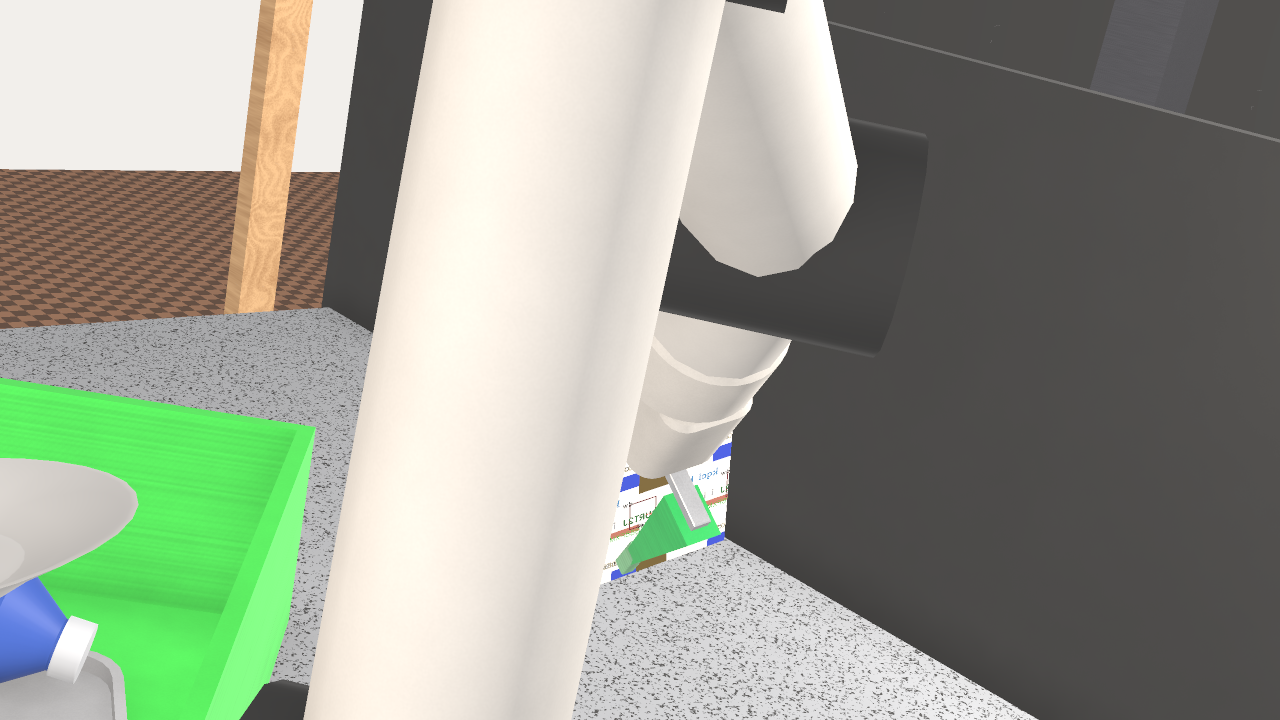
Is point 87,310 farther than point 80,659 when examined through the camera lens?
Yes

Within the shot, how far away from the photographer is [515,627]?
352 millimetres

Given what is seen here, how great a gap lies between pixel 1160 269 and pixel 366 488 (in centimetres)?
61.4

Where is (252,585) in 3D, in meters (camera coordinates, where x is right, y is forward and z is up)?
(-0.166, 0.646, -0.097)

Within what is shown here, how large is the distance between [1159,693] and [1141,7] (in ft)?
3.828

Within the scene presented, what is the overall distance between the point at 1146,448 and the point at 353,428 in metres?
0.586

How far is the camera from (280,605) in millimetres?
790

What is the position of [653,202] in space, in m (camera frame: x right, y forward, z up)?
(0.003, 0.343, 0.036)

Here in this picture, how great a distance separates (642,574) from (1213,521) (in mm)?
365

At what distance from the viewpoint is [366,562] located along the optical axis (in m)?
0.356

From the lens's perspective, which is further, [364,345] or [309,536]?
[364,345]

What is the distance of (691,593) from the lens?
99.8 centimetres

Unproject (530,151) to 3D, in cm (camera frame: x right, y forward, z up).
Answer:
(-2.4, 32.9, 4.5)

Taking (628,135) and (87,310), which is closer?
(628,135)

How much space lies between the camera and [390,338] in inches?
13.79

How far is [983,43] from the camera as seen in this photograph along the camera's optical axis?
4.042m

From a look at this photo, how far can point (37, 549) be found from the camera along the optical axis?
0.650 m

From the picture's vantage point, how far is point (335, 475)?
1065mm

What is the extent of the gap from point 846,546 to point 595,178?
722mm

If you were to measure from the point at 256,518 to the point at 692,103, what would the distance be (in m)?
0.553

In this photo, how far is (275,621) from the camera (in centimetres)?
77.6

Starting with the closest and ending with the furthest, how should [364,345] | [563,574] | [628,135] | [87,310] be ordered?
1. [628,135]
2. [563,574]
3. [364,345]
4. [87,310]

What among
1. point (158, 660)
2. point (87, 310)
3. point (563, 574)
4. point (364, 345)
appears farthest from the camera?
point (87, 310)
